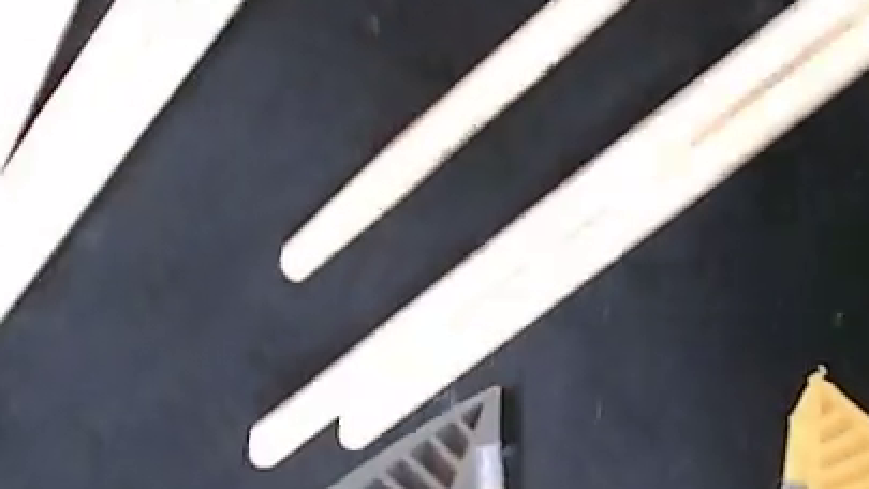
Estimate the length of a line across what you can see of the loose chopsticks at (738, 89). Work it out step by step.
Physical size ≈ 1.4 cm
Edges: (718, 63), (776, 138)
Size in pixels = sqrt((776 - 718)^2 + (138 - 63)^2) = 95 px
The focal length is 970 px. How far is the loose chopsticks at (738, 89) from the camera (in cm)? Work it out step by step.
Distance = focal length * physical size / size in pixels = 970 * 1.4 / 95 = 14.3 cm
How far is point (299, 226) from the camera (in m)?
0.146
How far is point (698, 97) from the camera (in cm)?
13.6
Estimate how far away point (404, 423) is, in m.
0.159
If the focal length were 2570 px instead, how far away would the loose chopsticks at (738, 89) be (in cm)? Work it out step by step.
Distance = focal length * physical size / size in pixels = 2570 * 1.4 / 95 = 37.9 cm
